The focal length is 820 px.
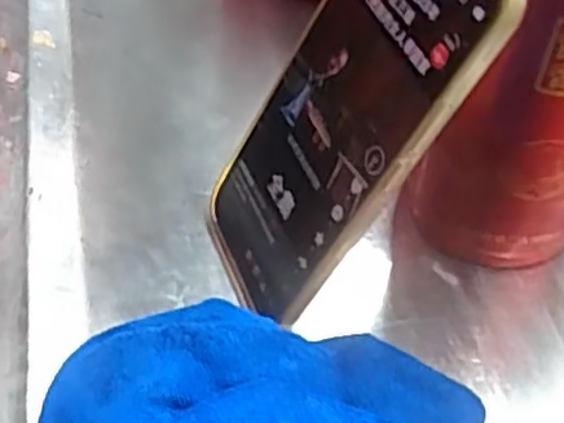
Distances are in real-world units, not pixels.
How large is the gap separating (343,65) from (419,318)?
0.349ft

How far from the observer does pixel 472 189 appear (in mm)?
317

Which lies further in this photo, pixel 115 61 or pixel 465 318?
pixel 115 61

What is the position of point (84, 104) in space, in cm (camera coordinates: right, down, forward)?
(-10.0, -5.4, 41.6)

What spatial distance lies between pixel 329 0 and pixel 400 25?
0.151 feet

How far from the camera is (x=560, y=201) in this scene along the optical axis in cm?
31.2

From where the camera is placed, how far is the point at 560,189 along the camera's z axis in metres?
0.306

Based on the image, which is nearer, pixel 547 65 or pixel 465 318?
pixel 547 65

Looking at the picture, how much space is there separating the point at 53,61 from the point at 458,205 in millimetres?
230

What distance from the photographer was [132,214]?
365 millimetres

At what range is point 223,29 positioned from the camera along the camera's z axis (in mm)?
456

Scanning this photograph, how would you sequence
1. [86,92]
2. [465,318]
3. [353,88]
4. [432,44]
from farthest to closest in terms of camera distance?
[86,92], [465,318], [353,88], [432,44]

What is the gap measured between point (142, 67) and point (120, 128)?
4.7cm

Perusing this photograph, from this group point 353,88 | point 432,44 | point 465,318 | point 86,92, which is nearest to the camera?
point 432,44

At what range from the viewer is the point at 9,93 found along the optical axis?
0.407m

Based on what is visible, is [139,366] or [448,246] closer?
[139,366]

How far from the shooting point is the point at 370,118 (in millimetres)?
276

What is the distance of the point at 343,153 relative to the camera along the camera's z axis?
286 mm

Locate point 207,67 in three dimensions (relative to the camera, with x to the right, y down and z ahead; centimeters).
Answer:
(-3.9, -7.5, 43.1)

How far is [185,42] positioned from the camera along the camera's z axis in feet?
1.470

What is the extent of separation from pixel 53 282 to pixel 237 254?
22.7 centimetres

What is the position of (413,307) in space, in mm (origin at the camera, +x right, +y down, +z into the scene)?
(53, 38, 331)

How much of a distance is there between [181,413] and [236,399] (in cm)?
1.7
